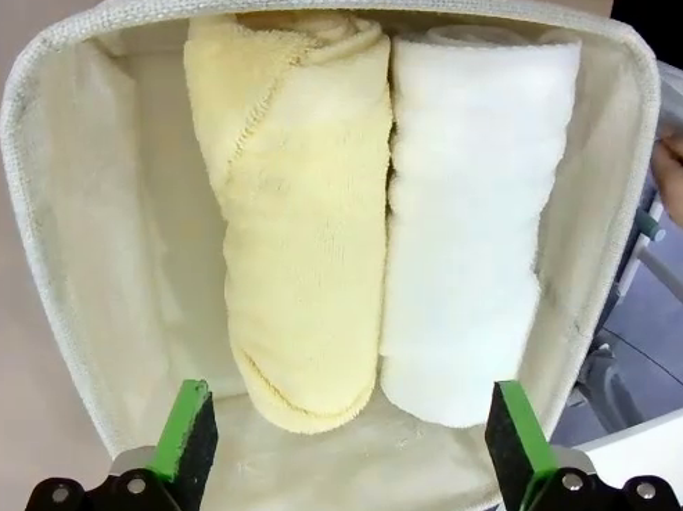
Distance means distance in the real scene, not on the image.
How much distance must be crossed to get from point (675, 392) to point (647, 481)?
8.908 feet

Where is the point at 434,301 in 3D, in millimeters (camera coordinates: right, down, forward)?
(42, 20, 222)

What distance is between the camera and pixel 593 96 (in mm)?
190

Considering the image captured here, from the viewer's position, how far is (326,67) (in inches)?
5.85

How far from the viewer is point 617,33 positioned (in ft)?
0.45

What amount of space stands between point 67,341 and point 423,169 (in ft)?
0.46

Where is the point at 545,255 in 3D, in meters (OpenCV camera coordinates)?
(0.109, -0.001, 0.254)

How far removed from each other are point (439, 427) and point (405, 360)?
103 mm

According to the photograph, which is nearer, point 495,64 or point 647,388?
point 495,64

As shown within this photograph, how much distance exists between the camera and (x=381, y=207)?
19.5 cm

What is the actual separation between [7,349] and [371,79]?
0.29 metres

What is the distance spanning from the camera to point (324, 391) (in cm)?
24.6

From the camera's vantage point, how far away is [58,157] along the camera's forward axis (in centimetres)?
14.6

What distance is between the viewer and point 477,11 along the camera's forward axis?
12.3 cm

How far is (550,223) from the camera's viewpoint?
0.806 feet

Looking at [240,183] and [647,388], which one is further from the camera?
[647,388]

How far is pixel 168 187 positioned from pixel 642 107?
0.22 metres

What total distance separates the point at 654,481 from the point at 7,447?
0.43 m

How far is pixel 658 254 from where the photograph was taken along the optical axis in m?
1.59

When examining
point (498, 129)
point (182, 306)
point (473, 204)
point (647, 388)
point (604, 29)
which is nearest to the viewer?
point (604, 29)

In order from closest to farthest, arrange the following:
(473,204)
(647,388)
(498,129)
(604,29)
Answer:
(604,29)
(498,129)
(473,204)
(647,388)

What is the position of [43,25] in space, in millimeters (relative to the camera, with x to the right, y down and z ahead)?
(-141, -110, 190)

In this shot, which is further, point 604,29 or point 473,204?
point 473,204
